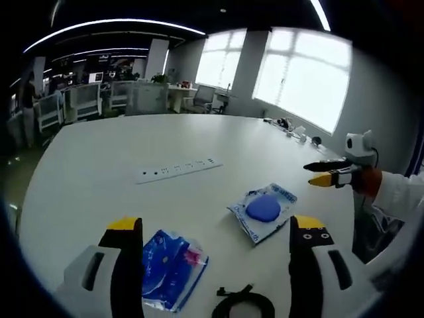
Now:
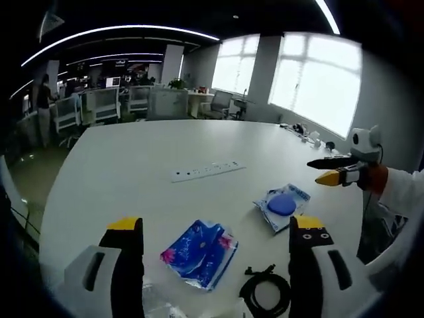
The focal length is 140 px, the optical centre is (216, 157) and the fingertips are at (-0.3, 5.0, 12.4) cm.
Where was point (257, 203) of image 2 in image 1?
[232, 208]
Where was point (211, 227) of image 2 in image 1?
[175, 239]
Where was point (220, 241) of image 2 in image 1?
[186, 256]
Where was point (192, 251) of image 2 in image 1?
[154, 266]
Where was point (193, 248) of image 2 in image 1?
[155, 263]
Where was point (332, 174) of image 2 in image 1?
[324, 176]
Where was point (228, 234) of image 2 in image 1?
[197, 247]
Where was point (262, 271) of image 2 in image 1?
[237, 292]
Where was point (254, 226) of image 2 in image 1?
[229, 236]
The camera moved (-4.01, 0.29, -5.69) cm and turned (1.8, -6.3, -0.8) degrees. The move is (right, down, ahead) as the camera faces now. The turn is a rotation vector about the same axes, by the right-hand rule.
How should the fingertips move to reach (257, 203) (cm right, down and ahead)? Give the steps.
Same point in image 1: (232, 208)
Lens distortion: small
Without the rotation = (232, 208) rotated by (-1.8, 6.3, 0.8) degrees = (247, 214)
Disparity in y = 214 − 203 = 11 px
Pixels from centre = 214 − 157 = 57 px
Depth = (focal length × move down − pixels from centre × move ahead) / disparity = (140 × 0.29 − 57 × (-5.69)) / 11 = (40.6 − (-324.33)) / 11 = 364.93 / 11 = 33.2 cm
Right of the camera ≈ 10.4 cm
Down from the camera ≈ 11.6 cm
From the fingertips = (right, down, depth) − fingertips = (10.4, 11.6, 33.2) − (-0.3, 5.0, 12.4) = (10.7, 6.6, 20.8) cm
Between the fingers? no
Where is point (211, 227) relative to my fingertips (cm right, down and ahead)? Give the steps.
Same point in image 1: (175, 239)
Lens distortion: too large to triangulate
Depth by eye ≈ 25.5 cm
Right of the camera ≈ -0.9 cm
Down from the camera ≈ 14.0 cm
From the fingertips = (right, down, depth) − fingertips = (-0.9, 14.0, 25.5) − (-0.3, 5.0, 12.4) = (-0.6, 9.0, 13.1) cm
Between the fingers? no
